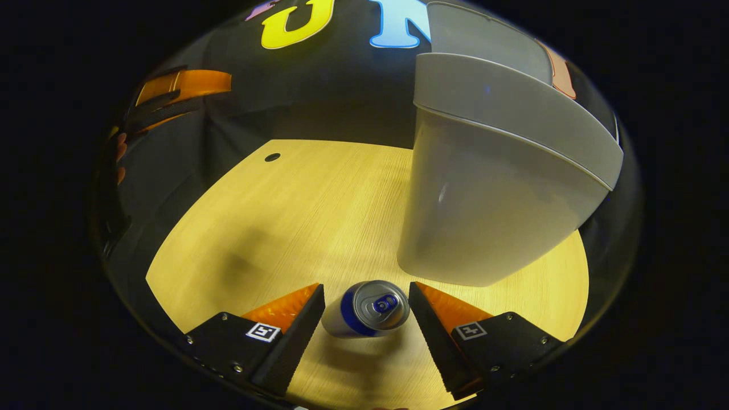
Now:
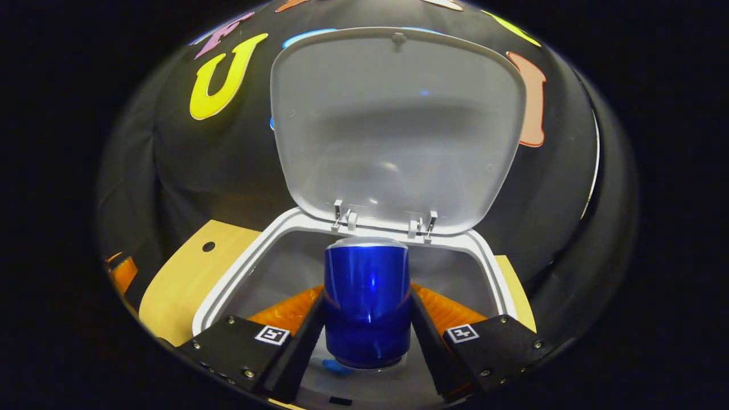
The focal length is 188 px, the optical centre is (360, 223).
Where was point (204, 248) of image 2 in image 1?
[266, 159]
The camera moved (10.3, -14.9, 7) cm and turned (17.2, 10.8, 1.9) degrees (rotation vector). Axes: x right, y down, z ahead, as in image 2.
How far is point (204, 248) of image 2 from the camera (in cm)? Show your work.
Match in image 1: (266, 159)
Lens distortion: too large to triangulate
Estimated depth: about 41.8 cm
